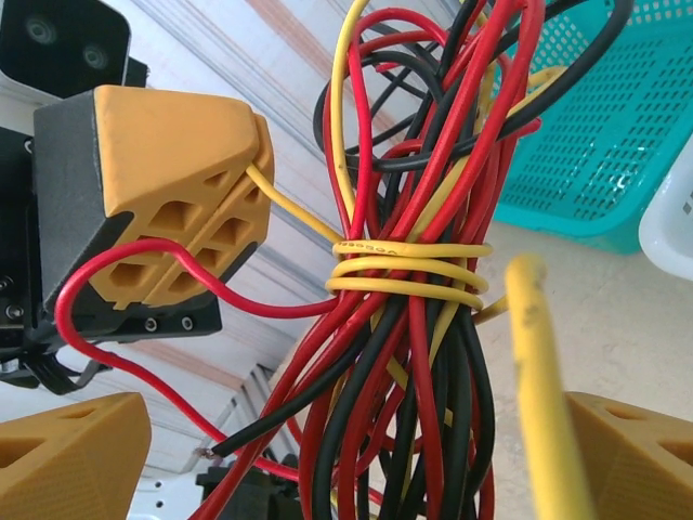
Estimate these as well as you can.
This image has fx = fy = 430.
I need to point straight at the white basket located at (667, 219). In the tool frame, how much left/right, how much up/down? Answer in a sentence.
Shift 8.4 inches right and 1.3 inches down.
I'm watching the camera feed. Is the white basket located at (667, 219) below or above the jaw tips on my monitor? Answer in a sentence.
The white basket located at (667, 219) appears above the jaw tips in the shot.
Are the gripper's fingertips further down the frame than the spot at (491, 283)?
Yes.
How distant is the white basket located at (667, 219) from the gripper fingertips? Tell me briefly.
roughly 11.6 inches
